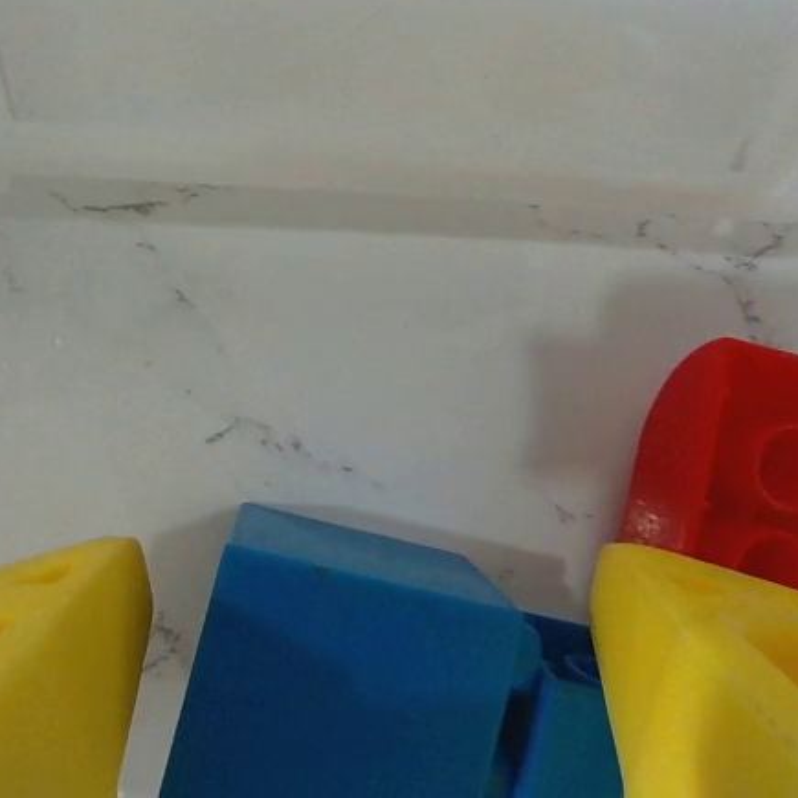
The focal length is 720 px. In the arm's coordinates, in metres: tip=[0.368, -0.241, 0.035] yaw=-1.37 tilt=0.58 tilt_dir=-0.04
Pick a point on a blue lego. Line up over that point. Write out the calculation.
Blue lego: pixel (331, 652)
Spot straight below the gripper: (371, 578)
Error right in the image ≈ -0.006 m
Error up in the image ≈ -0.006 m
Image right, in the arm's axes = (cos(yaw), sin(yaw)) = (cos(-1.37), sin(-1.37)) = (0.199, -0.980)
Image up, in the arm's axes = (-sin(yaw), cos(yaw)) = (0.980, 0.199)
Move = error right × image right + error up × image up = -0.006 × (0.199, -0.980) + (-0.006) × (0.980, 0.199) = (-0.007, 0.005) m
Goal = tip + move = (0.368, -0.241) + (-0.007, 0.005) = (0.361, -0.236) m
Distance to move = √((-0.007)² + 0.005²) = 0.009 m
Already lined up (within 0.02 m)? 0.009 < 0.02, so yes
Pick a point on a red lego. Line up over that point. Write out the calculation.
Red lego: pixel (780, 470)
Spot straight below the gripper: (371, 578)
Error right in the image ≈ 0.060 m
Error up in the image ≈ 0.013 m
Image right, in the arm's axes = (cos(yaw), sin(yaw)) = (cos(-1.37), sin(-1.37)) = (0.199, -0.980)
Image up, in the arm's axes = (-sin(yaw), cos(yaw)) = (0.980, 0.199)
Move = error right × image right + error up × image up = 0.060 × (0.199, -0.980) + 0.013 × (0.980, 0.199) = (0.025, -0.056) m
Goal = tip + move = (0.368, -0.241) + (0.025, -0.056) = (0.393, -0.297) m
Distance to move = √(0.025² + (-0.056)²) = 0.061 m
Already lined up (within 0.02 m)? 0.061 ≥ 0.02, so no
